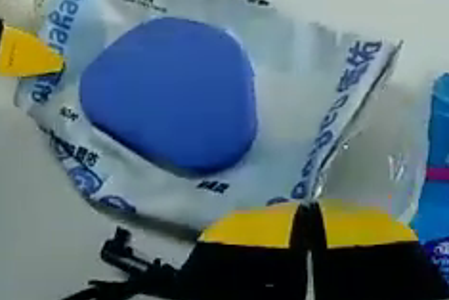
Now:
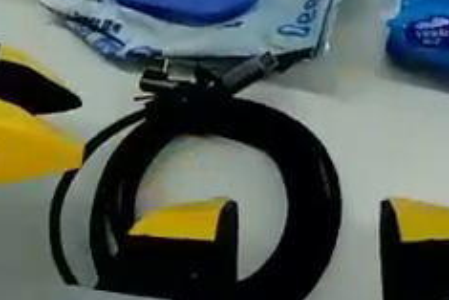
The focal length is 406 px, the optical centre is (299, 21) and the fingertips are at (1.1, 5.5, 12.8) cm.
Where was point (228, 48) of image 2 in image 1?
[207, 221]
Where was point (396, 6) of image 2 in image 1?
[412, 203]
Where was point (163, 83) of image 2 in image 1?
[126, 260]
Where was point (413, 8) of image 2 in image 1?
[433, 215]
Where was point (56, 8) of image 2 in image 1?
[33, 116]
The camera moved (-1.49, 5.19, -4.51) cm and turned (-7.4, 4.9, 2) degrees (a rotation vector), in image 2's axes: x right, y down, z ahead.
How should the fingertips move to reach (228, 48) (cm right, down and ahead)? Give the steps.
In image 1: (207, 221)
Lens distortion: too large to triangulate
Estimated depth ≈ 19.8 cm
Right of the camera = (x − centre x) × depth / focal length = (228 − 299) × 19.8 / 406 = -3.5 cm
Down from the camera = (y − centre y) × depth / focal length = (48 − 21) × 19.8 / 406 = 1.3 cm
From the fingertips = (right, down, depth) − fingertips = (-3.5, 1.3, 19.8) − (1.1, 5.5, 12.8) = (-4.6, -4.2, 7.0) cm
If I closed now, would that point be between the fingertips? no
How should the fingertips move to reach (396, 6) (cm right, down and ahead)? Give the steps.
In image 1: (412, 203)
Lens distortion: too large to triangulate
Estimated depth ≈ 17.9 cm
Right of the camera = (x − centre x) × depth / focal length = (396 − 299) × 17.9 / 406 = 4.3 cm
Down from the camera = (y − centre y) × depth / focal length = (6 − 21) × 17.9 / 406 = -0.7 cm
From the fingertips = (right, down, depth) − fingertips = (4.3, -0.7, 17.9) − (1.1, 5.5, 12.8) = (3.2, -6.2, 5.1) cm
If I closed now, would that point be between the fingertips? no
